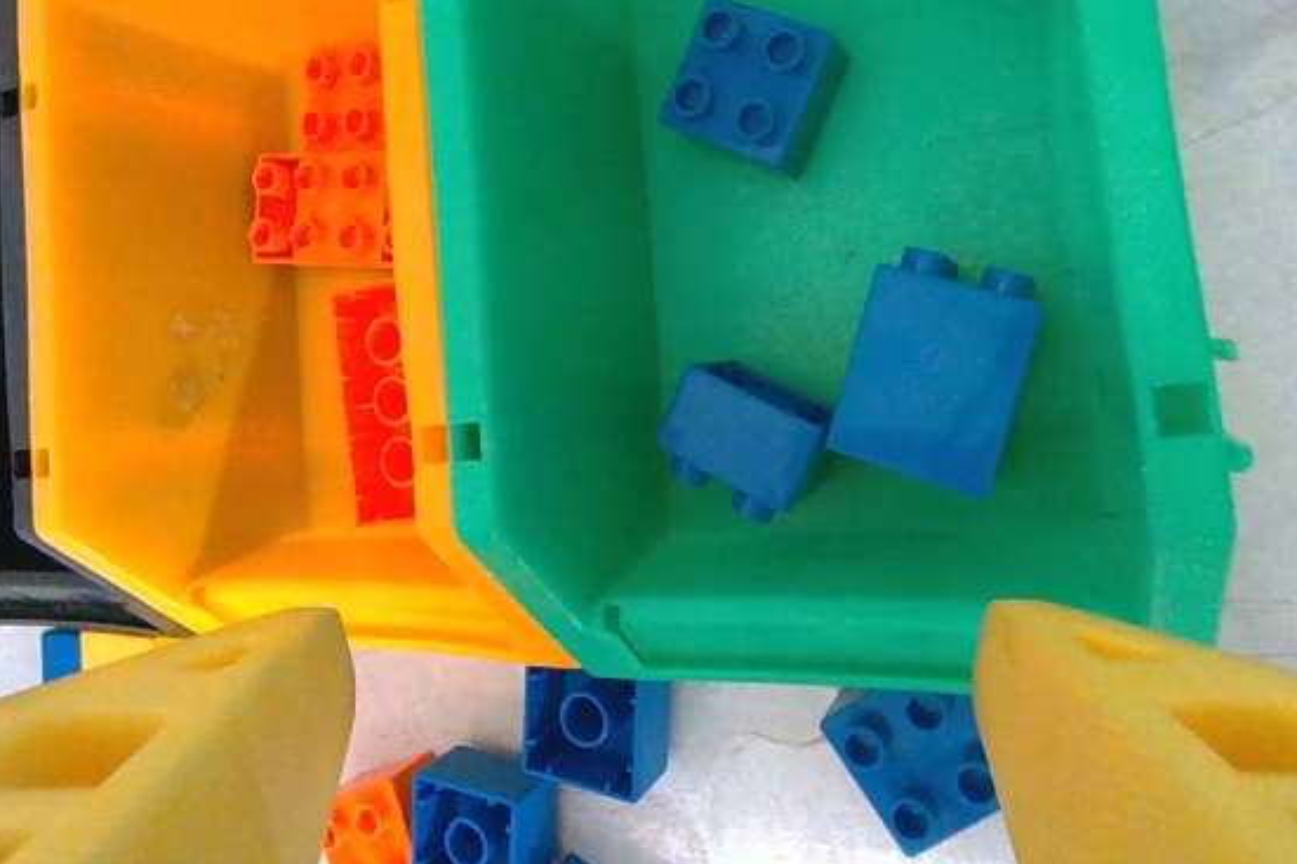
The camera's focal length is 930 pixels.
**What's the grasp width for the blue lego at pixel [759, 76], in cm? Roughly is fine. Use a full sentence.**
A grasp on the blue lego at pixel [759, 76] requires a jaw opening of about 3 cm.

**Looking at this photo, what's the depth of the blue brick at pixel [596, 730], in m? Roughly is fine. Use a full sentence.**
The range from the camera to the blue brick at pixel [596, 730] is 0.22 m.

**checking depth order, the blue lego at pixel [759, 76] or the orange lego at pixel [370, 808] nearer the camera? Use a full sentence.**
Out of the blue lego at pixel [759, 76] and the orange lego at pixel [370, 808], closest to the camera is the blue lego.

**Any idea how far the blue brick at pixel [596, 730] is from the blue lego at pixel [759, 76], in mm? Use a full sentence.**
From the blue brick at pixel [596, 730] to the blue lego at pixel [759, 76] it is 159 mm.

